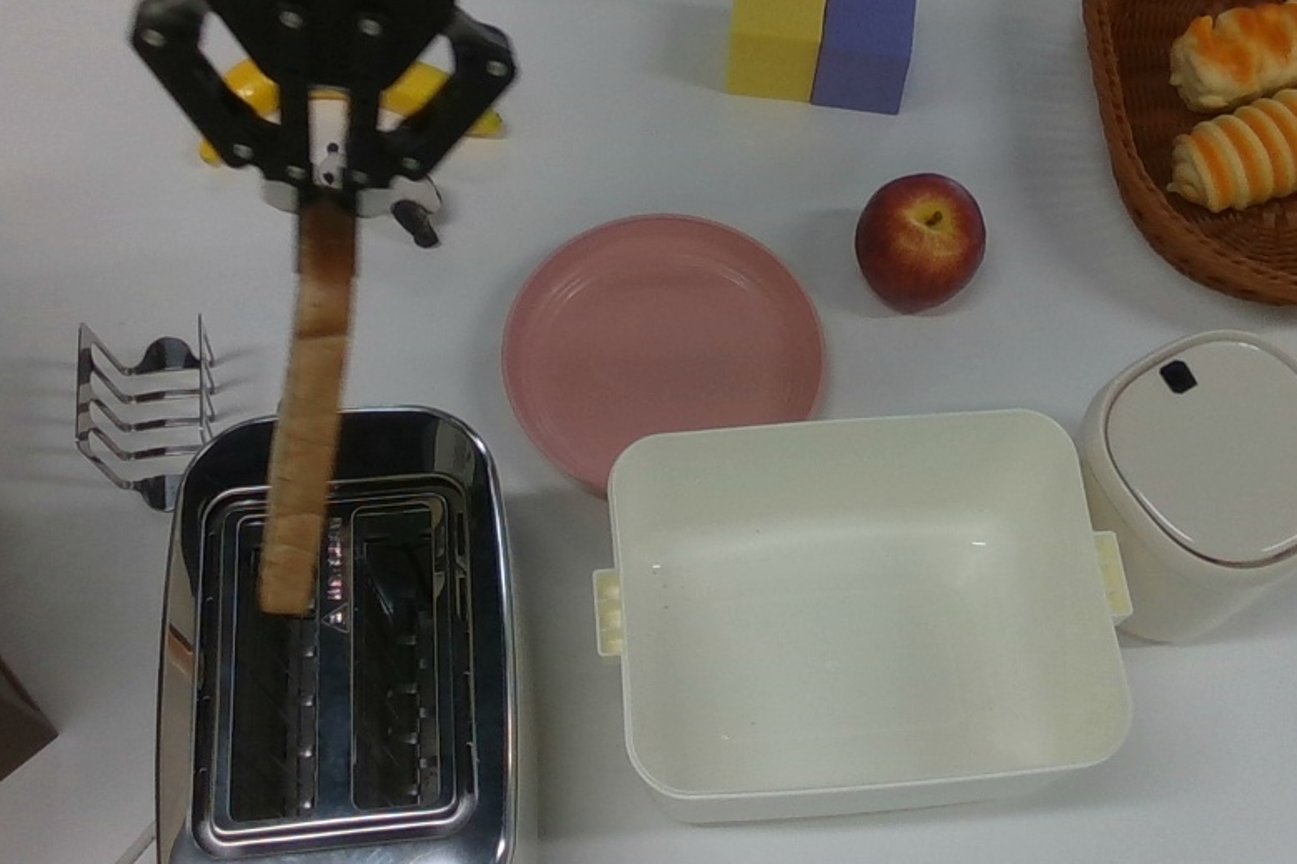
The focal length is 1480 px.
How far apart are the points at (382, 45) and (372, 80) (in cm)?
1.4
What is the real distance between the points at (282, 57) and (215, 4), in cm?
2.6
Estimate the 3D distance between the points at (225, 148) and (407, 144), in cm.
6.2
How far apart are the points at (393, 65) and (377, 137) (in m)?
0.027
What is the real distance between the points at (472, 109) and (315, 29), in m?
0.059
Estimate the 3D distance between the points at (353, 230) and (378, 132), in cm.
4.2
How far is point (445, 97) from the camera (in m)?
0.524
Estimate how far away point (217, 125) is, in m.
0.512
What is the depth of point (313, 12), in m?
0.496
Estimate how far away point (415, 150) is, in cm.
53.1
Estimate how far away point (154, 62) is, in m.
0.495
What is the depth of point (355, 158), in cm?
52.8
